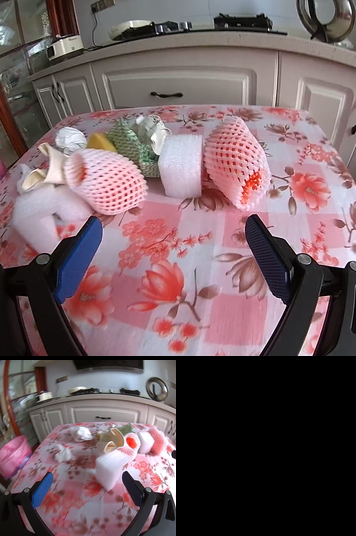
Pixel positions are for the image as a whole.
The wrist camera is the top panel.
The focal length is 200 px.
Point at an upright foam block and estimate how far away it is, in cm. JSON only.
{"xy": [181, 166], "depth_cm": 23.6}
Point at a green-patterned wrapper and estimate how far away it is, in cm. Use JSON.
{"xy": [134, 143], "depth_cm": 25.5}
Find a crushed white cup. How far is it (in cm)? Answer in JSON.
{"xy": [153, 130], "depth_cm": 33.6}
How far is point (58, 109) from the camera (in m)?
1.07
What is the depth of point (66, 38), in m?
1.01
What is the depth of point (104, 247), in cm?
22.3
